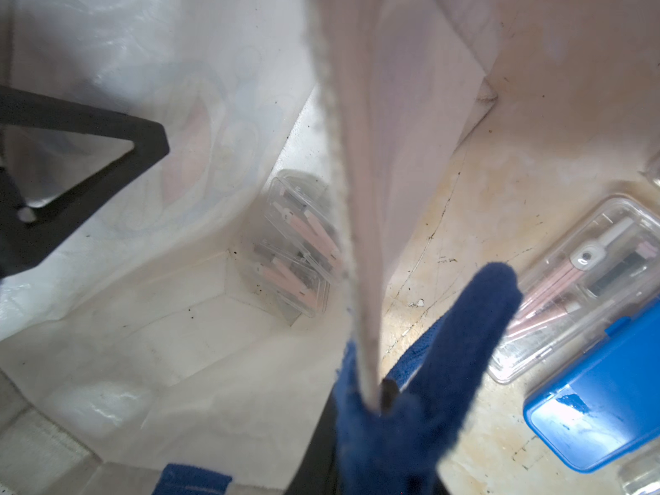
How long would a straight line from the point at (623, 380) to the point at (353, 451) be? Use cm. Approximately 19.5 centimetres
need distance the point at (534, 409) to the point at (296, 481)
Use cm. Approximately 20.1 centimetres
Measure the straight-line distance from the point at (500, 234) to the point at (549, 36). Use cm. Approximately 12.7 centimetres
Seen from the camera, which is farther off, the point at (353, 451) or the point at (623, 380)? The point at (623, 380)
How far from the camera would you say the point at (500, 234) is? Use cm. Approximately 20.0 centimetres
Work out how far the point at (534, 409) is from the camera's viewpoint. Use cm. Approximately 18.4 centimetres
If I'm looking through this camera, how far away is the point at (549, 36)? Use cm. Approximately 17.2 centimetres
